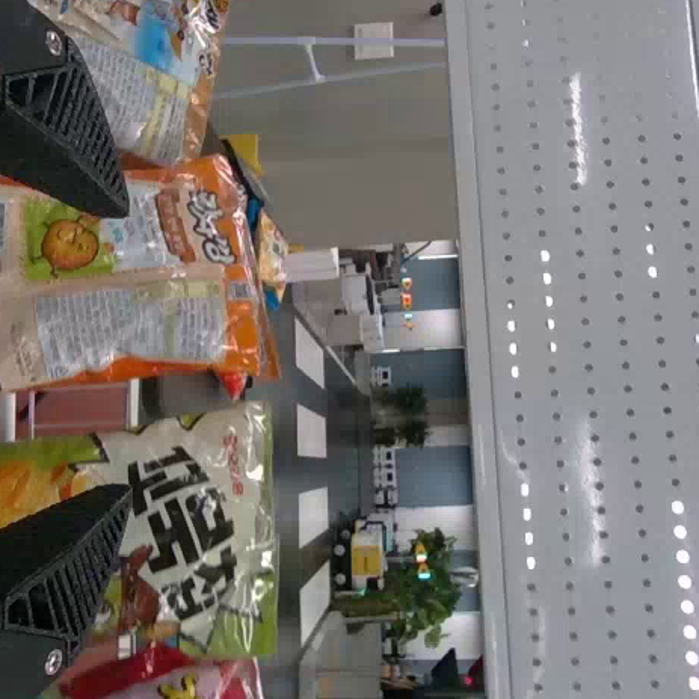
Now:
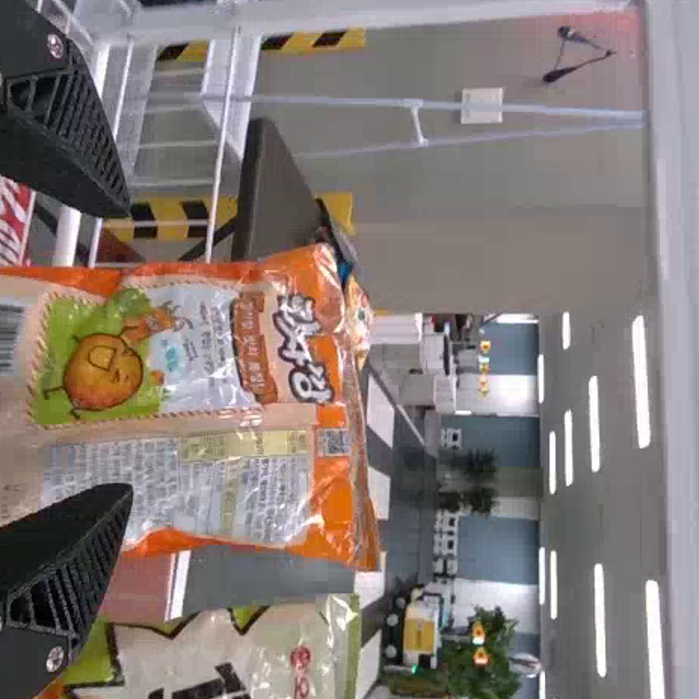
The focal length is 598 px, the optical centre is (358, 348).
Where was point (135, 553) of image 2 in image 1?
[104, 375]
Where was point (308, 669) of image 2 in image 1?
[236, 447]
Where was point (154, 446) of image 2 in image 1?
[112, 293]
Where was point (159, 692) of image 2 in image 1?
[134, 463]
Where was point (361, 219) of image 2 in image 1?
[267, 158]
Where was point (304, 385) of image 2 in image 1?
[214, 251]
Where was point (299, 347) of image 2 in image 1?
[208, 226]
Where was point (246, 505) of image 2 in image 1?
[181, 332]
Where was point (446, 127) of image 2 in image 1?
[340, 64]
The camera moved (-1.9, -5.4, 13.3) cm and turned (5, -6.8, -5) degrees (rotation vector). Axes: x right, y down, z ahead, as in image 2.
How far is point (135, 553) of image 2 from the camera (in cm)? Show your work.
Same point in image 1: (104, 375)
Lens distortion: small
Corrected for the turn = (104, 375) rotated by (-5, 6.8, 5) degrees = (179, 407)
Parallax in y = 407 - 553 = -146 px
Pixels from centre = 407 - 348 = 59 px
Depth = (focal length × move down - pixels from centre × move ahead) / parallax = (598 × (-5.4) - 59 × 13.3) / (-146) = (-3229.2 - 784.7) / (-146) = -4013.9 / (-146) = 27.5 cm
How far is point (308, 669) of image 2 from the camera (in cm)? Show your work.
Same point in image 1: (236, 447)
Lens distortion: small
Corrected for the turn = (236, 447) rotated by (-5, 6.8, 5) degrees = (297, 491)
Parallax in y = 491 - 669 = -178 px
Pixels from centre = 491 - 348 = 143 px
Depth = (focal length × move down - pixels from centre × move ahead) / parallax = (598 × (-5.4) - 143 × 13.3) / (-178) = (-3229.2 - 1901.9) / (-178) = -5131.1 / (-178) = 28.8 cm
